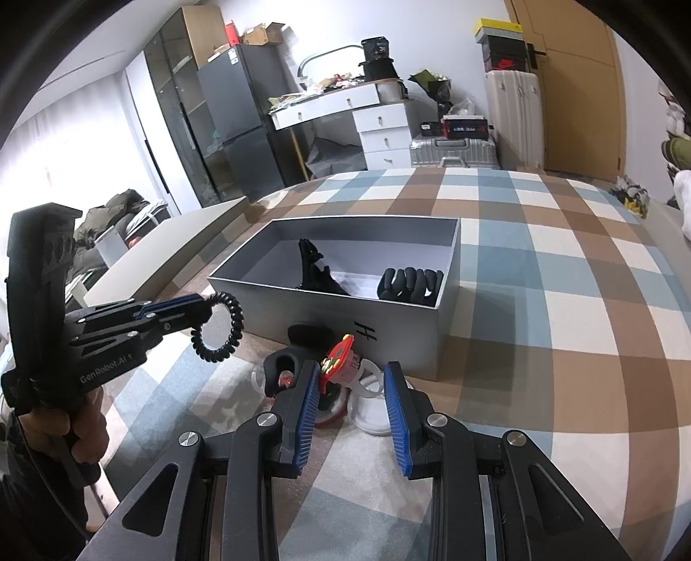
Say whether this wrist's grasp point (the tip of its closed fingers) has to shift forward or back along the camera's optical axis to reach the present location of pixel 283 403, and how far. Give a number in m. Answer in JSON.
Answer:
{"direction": "back", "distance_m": 0.045}

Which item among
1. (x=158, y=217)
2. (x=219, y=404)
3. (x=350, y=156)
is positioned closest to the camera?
(x=219, y=404)

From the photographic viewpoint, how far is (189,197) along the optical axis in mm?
2419

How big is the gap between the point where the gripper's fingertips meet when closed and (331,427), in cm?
4.9

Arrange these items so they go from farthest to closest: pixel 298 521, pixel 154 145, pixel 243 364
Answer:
1. pixel 154 145
2. pixel 243 364
3. pixel 298 521

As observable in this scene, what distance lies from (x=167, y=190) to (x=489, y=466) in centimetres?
352.4

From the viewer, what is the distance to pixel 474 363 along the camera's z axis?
0.16m

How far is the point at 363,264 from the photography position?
243 millimetres

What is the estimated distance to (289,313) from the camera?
0.17 m

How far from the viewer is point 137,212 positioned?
137.1 centimetres

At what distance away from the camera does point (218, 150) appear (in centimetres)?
195.2

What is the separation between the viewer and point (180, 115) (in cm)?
167.8

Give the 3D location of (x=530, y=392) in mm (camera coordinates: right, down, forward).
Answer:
(110, 58, 131)

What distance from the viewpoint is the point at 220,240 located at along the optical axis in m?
0.41

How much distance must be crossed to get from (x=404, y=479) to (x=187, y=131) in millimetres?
2917

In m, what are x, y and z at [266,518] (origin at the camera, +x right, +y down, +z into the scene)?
(-0.019, 0.047, 0.040)

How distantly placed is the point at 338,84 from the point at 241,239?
158.6cm

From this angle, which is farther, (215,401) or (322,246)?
(322,246)

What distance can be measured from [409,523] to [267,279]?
9.42 inches

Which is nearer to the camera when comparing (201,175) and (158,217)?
(158,217)

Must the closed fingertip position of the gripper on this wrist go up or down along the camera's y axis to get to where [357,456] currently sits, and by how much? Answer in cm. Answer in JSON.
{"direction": "down", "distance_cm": 5.3}

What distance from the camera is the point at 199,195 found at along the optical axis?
7.855 feet

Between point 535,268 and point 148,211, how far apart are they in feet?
6.54

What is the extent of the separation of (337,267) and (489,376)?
17.1cm

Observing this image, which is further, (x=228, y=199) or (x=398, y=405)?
(x=228, y=199)

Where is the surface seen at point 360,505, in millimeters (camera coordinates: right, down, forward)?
(3, 109, 110)

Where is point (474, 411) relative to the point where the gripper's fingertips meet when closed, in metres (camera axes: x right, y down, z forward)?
(0.070, 0.029, 0.007)
